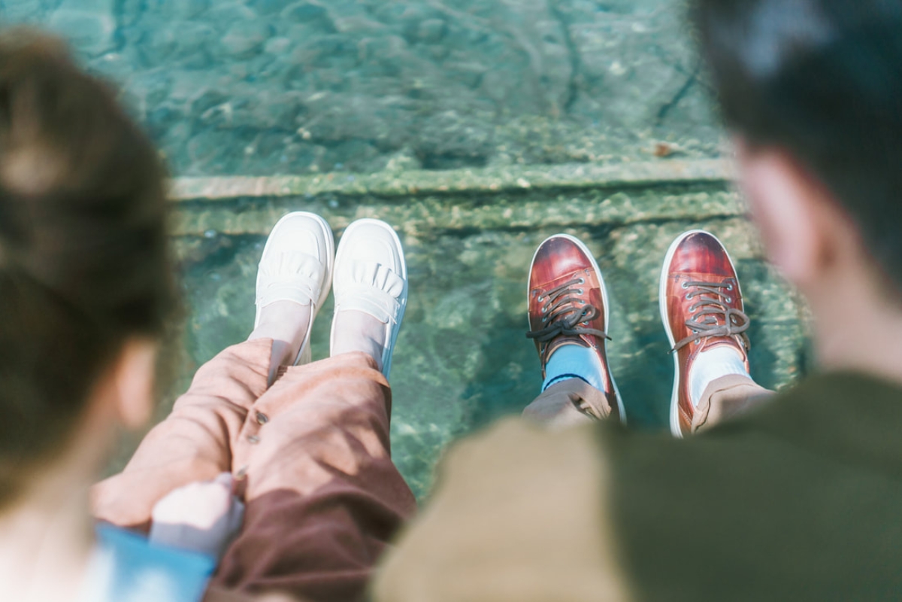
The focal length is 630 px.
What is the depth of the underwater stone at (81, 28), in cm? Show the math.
Edges: (47, 24), (115, 24)
True size: about 31.6 cm
Size in pixels = 115 - 47 = 68 px
Distance = focal length * true size / size in pixels = 630 * 31.6 / 68 = 292.8 cm
